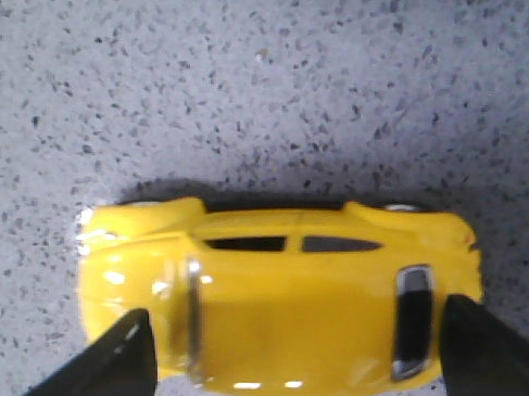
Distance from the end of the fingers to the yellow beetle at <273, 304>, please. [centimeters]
1.1 cm
